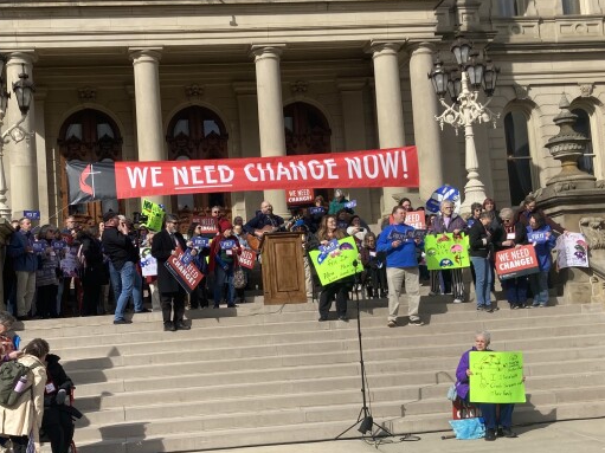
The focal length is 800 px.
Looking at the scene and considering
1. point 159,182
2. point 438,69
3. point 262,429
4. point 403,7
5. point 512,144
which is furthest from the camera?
point 512,144

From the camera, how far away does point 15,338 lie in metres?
9.83

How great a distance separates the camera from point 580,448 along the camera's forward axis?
9053 millimetres

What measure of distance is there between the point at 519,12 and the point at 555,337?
18847 millimetres

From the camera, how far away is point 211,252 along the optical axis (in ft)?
46.0

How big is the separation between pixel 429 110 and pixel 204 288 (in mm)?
11214

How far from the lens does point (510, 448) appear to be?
30.3 feet

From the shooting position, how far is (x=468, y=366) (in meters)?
10.1

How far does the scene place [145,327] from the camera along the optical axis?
42.5 ft

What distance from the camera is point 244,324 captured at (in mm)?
13245

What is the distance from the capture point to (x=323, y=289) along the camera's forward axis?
13.3 m

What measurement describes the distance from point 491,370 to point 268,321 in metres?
4.67

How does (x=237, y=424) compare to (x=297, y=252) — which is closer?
(x=237, y=424)

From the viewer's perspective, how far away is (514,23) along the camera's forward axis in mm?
28820

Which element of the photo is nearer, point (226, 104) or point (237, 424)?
point (237, 424)

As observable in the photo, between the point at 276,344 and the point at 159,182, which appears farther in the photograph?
the point at 159,182

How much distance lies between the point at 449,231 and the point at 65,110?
14.7 metres

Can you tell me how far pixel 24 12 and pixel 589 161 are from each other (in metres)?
19.6

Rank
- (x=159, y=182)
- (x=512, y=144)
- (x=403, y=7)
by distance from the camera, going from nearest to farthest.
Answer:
(x=159, y=182), (x=403, y=7), (x=512, y=144)

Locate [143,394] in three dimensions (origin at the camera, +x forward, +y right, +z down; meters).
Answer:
(10.85, -2.20, 2.34)

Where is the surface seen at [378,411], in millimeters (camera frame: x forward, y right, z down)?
(10724, 1002, 2469)

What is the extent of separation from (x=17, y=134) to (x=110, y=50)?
14.3 ft

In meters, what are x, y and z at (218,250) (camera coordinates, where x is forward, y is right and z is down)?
(14.27, -1.51, 0.43)
